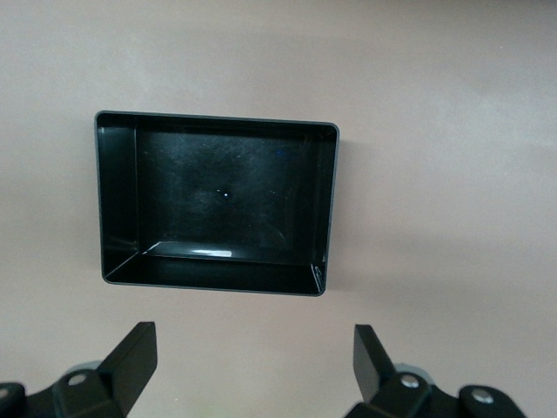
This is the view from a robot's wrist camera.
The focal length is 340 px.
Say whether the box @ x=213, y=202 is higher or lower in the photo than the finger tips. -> higher
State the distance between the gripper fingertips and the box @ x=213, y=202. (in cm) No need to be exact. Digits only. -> 41
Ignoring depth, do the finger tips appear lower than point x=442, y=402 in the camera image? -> no
